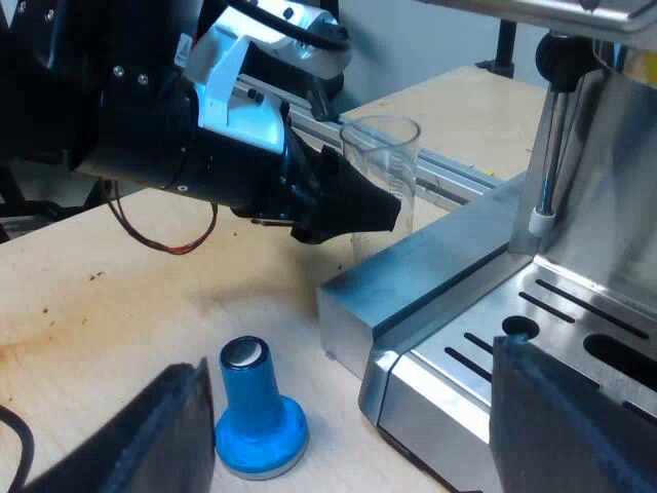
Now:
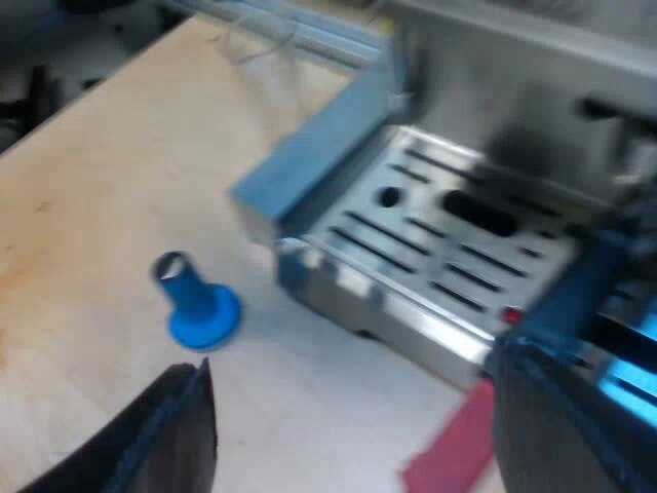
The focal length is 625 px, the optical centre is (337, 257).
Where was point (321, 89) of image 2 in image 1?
[423, 218]
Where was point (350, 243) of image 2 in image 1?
[466, 369]
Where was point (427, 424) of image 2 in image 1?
out of view
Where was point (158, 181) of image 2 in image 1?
[230, 273]
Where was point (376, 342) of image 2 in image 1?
out of view
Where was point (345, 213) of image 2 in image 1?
[460, 334]
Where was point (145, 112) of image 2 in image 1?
hidden
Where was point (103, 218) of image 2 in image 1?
[160, 299]
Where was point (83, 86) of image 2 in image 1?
hidden
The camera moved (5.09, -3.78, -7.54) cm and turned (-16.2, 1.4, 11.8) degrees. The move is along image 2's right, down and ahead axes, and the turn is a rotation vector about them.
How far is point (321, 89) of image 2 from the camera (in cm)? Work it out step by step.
Same point in image 1: (423, 218)
Lens distortion: small
With the camera's turn undone = (423, 218) rotated by (16.2, -1.4, -11.8) degrees = (383, 17)
Disparity in y = 17 - 89 = -72 px
Pixels from centre = 17 - 257 = -240 px
Depth = (focal length · move down - pixels from centre · move ahead) / disparity = (625 · (-3.78) - (-240) · (-7.54)) / (-72) = (-2362.5 - 1809.6) / (-72) = -4172.1 / (-72) = 57.9 cm
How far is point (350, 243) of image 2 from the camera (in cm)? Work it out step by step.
Same point in image 1: (466, 369)
Lens distortion: small
With the camera's turn undone = (466, 369) rotated by (16.2, -1.4, -11.8) degrees = (451, 165)
Disparity in x = 451 - 350 = 101 px
Pixels from centre = 451 - 337 = 114 px
Depth = (focal length · move right - pixels from centre · move ahead) / disparity = (625 · 5.09 - 114 · (-7.54)) / 101 = (3181.25 - (-859.56)) / 101 = 4040.81 / 101 = 40.0 cm
